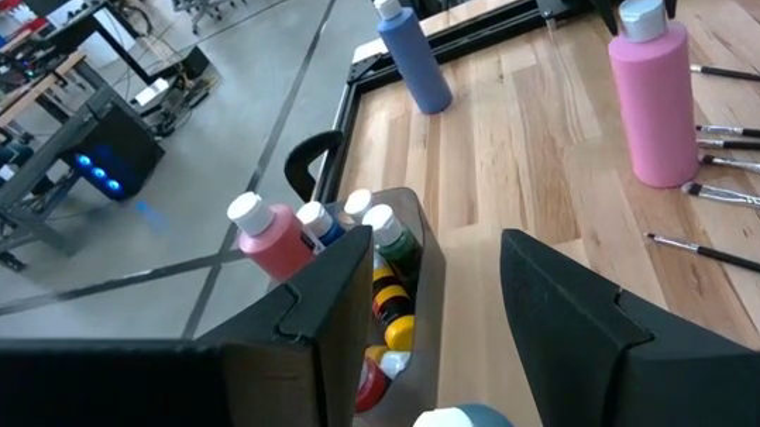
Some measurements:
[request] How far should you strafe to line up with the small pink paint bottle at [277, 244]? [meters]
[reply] left: 0.103
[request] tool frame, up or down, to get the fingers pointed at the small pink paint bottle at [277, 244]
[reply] down
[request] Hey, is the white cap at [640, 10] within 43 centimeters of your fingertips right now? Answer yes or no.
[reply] yes
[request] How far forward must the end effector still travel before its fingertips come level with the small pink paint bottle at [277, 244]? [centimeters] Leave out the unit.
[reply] 21.3
